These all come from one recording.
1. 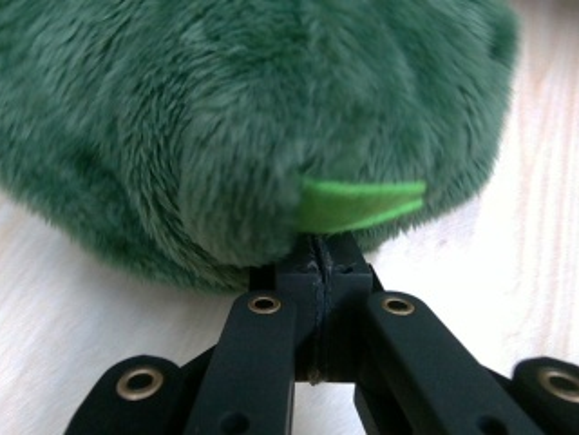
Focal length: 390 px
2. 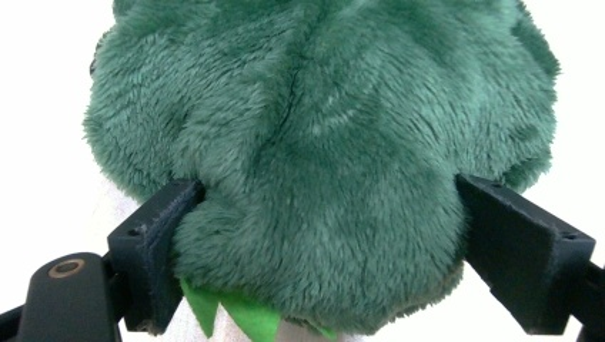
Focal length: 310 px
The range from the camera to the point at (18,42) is fourteen centimetres.
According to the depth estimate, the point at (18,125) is fourteen centimetres from the camera.
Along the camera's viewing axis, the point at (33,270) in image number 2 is thirteen centimetres out.
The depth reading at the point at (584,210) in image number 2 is fourteen centimetres.
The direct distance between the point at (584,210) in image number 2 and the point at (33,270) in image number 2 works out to twenty-four centimetres.
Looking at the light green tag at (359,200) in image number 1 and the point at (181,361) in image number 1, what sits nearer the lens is the light green tag at (359,200) in image number 1.
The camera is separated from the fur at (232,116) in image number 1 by seven centimetres.
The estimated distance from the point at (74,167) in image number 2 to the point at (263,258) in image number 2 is eleven centimetres.
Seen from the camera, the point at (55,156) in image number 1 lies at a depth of seven centimetres.
